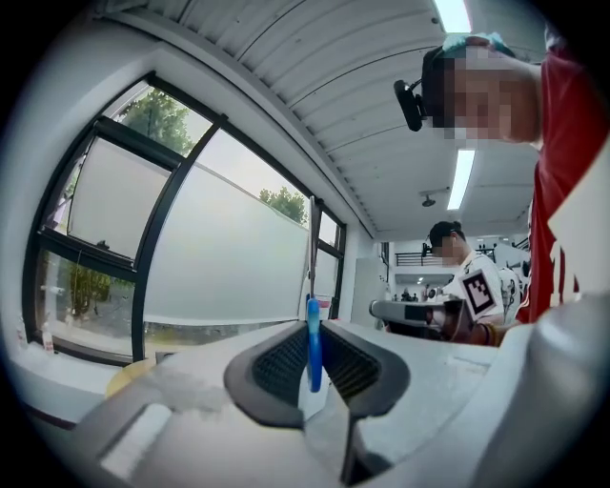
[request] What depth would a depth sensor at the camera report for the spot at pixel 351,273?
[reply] about 2.37 meters
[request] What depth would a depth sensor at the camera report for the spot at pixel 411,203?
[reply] about 2.12 meters
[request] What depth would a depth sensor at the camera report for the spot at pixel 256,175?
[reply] about 1.36 meters
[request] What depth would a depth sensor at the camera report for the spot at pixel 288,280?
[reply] about 1.64 meters
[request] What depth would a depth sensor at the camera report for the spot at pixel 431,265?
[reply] about 5.23 meters
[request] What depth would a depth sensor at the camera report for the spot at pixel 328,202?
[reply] about 2.18 meters
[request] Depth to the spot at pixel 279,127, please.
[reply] about 1.16 meters
